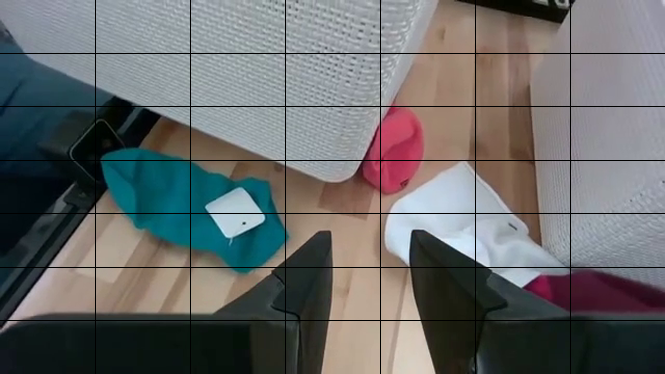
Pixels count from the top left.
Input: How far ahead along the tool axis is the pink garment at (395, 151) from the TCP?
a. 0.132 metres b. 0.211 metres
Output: b.
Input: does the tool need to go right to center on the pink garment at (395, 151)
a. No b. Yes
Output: b.
